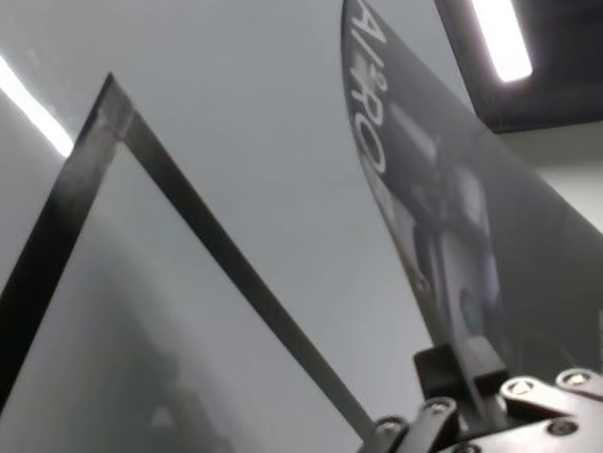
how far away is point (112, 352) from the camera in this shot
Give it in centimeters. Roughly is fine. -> That's 25 centimeters.
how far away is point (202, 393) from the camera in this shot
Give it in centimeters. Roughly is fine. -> That's 29 centimeters.
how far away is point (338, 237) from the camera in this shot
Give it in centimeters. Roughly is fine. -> That's 42 centimeters.
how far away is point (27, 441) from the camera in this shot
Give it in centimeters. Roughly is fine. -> That's 21 centimeters.
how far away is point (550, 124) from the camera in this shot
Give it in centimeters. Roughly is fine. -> That's 255 centimeters.
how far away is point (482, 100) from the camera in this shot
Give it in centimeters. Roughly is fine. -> That's 264 centimeters.
